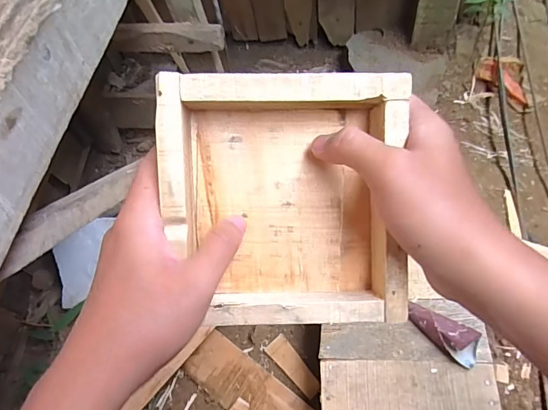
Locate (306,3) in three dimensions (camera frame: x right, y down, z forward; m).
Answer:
(0.083, -0.520, 1.073)

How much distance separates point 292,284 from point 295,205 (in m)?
0.054

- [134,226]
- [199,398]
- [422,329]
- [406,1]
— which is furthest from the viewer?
[406,1]

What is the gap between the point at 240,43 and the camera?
1.222 m

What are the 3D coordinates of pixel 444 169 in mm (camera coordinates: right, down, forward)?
(89, -18, 211)

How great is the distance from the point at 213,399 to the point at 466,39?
1026 millimetres

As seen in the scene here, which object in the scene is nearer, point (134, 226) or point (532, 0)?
point (134, 226)

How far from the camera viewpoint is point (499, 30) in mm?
1056

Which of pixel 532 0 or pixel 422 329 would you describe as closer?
pixel 422 329

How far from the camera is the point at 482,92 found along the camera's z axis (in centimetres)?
100.8

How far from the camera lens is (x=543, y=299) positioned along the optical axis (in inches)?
7.33

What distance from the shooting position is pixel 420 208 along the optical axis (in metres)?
0.202

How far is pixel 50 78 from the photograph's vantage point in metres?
0.352

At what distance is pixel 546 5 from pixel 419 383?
1.126 meters

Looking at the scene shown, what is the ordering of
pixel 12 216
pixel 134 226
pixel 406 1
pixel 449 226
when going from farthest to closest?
1. pixel 406 1
2. pixel 12 216
3. pixel 134 226
4. pixel 449 226

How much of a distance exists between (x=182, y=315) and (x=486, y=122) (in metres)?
0.974

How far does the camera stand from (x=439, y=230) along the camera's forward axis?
7.85 inches

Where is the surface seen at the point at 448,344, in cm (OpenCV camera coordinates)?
(24.1, 19.3, 54.8)

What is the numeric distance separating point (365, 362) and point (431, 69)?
30.58 inches

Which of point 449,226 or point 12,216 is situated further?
point 12,216

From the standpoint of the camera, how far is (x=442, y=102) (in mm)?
989

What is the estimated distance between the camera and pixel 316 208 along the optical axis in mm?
270

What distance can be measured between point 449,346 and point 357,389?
14.0cm
